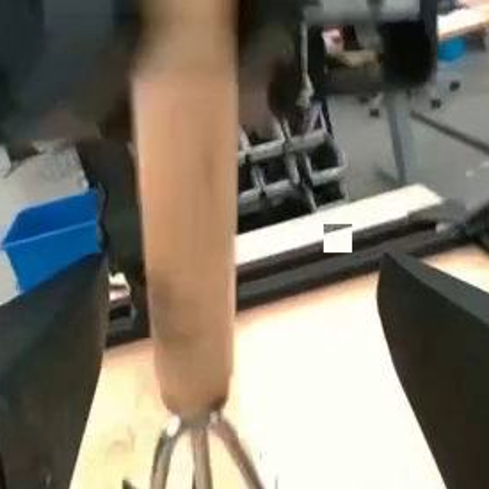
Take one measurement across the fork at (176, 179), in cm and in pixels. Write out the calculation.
Actual size ~ 1.6 cm
Endpoints: (138, 181), (235, 176)
Size in the image = sqrt((235 - 138)**2 + (181 - 176)**2) = 97 px
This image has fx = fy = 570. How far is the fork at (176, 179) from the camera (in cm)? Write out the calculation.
Depth = focal length * actual size / size in the image = 570 * 1.6 / 97 = 9.4 cm
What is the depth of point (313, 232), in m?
0.75
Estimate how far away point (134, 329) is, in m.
0.66
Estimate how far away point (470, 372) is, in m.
0.08
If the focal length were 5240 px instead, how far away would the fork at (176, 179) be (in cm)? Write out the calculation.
Depth = focal length * actual size / size in the image = 5240 * 1.6 / 97 = 86.4 cm
